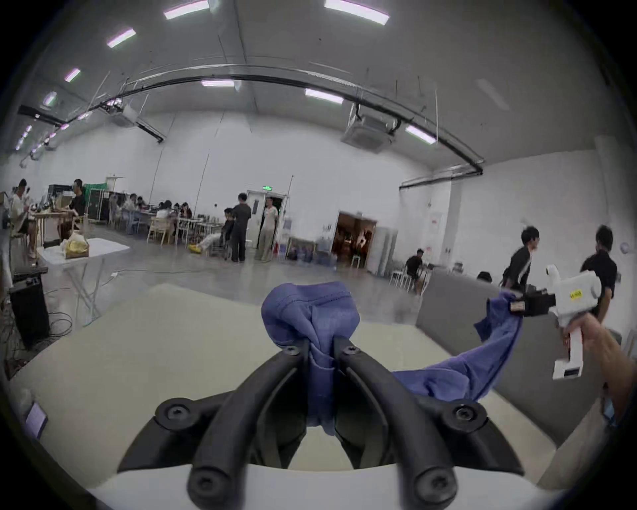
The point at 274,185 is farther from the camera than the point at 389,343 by 550 cm.
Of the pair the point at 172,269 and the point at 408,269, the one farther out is the point at 408,269.
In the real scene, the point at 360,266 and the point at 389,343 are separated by 694 cm, point to point.
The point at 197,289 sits 219 cm from the camera.
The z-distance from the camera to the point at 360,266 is 784 cm.
